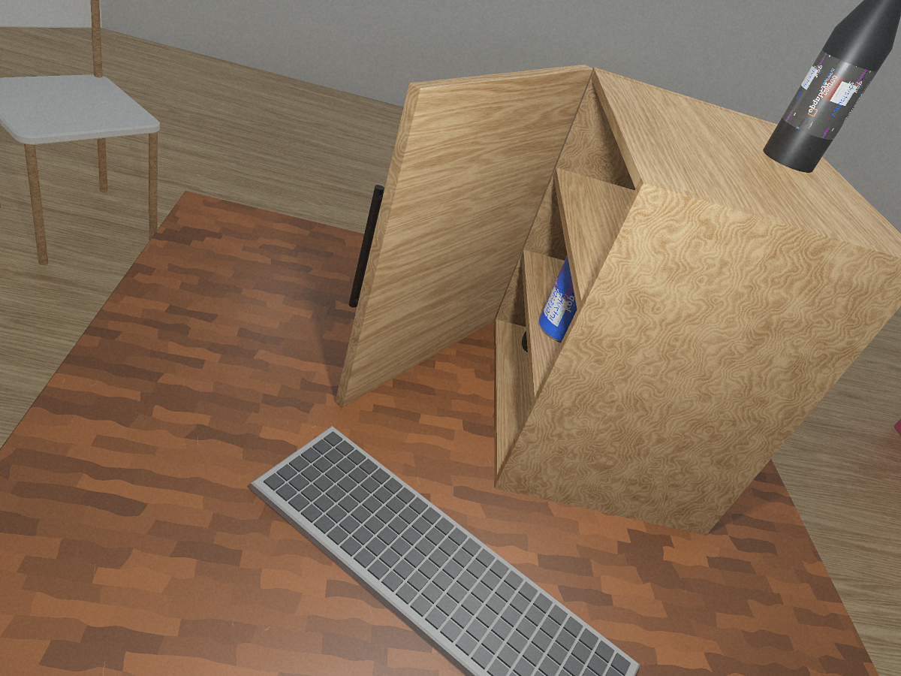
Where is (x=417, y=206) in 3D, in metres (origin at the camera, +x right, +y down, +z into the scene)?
(-0.036, -0.143, 0.726)

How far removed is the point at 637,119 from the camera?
28.89 inches

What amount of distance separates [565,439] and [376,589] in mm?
270

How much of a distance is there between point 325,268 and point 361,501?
47.9 centimetres

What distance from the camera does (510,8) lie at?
393.9 cm

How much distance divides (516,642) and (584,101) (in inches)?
26.16

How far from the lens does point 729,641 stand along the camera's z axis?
2.467ft

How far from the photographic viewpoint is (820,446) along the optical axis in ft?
8.624

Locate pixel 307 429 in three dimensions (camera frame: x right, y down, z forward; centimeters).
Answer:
(-17.7, 11.3, 82.5)

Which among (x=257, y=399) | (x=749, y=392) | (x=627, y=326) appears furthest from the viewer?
(x=257, y=399)

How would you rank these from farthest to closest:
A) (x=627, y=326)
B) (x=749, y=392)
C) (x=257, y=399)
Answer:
(x=257, y=399) > (x=749, y=392) > (x=627, y=326)

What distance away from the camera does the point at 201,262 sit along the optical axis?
40.36 inches

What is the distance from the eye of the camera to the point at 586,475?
810 mm

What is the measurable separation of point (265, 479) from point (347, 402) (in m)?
0.169

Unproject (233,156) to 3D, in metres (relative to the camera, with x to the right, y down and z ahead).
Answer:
(-1.031, -0.860, 3.156)

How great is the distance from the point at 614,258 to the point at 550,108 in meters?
0.299

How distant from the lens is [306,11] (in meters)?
3.914

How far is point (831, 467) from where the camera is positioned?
8.339 feet

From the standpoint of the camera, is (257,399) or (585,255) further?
(257,399)

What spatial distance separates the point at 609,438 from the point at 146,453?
52.1 centimetres

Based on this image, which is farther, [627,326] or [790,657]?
[790,657]

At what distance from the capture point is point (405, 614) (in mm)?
658
